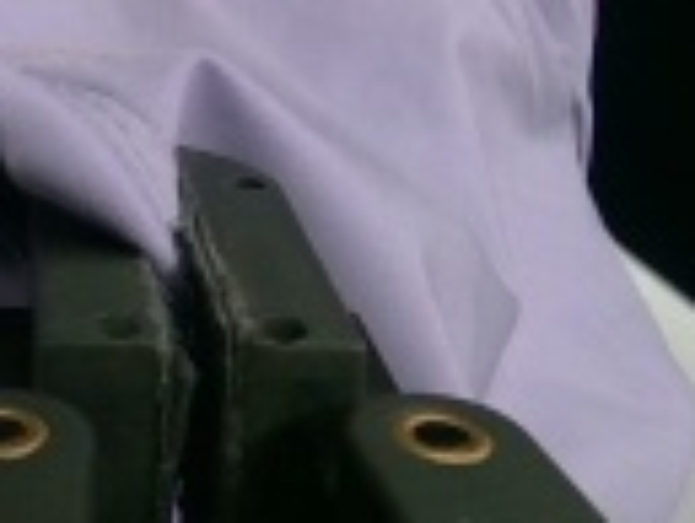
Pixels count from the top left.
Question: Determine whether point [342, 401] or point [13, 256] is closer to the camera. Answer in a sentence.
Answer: The nearer one is point [342, 401].

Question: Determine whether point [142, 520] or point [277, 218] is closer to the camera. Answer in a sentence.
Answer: The nearer one is point [142, 520].

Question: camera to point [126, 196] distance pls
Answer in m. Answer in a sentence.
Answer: The camera is 0.094 metres from point [126, 196].

